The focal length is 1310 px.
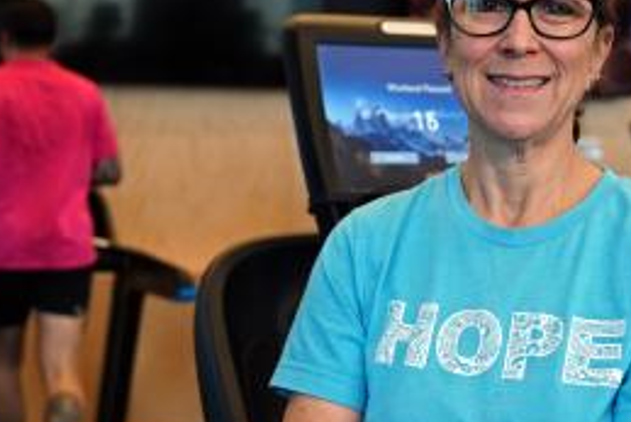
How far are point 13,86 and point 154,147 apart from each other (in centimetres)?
147

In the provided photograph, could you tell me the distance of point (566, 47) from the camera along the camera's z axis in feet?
4.75

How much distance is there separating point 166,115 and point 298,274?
2.86 metres

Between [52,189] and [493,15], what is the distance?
8.57 feet

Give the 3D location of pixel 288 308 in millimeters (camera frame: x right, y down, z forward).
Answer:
(-52, 188, 2529)

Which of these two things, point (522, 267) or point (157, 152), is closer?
point (522, 267)

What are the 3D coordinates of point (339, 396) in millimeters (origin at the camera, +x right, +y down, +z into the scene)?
(29, 215, 1520)

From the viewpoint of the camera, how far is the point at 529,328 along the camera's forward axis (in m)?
1.40

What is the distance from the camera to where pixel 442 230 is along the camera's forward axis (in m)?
1.52

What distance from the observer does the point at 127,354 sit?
4.78 meters

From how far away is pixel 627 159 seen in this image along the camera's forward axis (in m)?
6.23

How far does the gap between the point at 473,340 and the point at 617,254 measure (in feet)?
0.59

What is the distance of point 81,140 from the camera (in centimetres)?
395

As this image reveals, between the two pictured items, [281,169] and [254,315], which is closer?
[254,315]

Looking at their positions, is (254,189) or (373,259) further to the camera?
(254,189)

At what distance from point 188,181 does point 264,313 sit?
2.91m

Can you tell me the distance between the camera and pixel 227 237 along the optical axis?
5.45 meters

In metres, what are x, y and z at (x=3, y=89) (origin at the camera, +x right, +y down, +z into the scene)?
(-0.91, -0.36, 3.85)

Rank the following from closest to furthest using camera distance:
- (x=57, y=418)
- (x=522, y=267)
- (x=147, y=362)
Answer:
(x=522, y=267)
(x=57, y=418)
(x=147, y=362)

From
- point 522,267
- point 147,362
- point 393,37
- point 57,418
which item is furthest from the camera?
point 147,362

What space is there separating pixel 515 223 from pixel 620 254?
0.48 ft

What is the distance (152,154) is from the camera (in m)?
5.30

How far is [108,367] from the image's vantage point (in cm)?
486
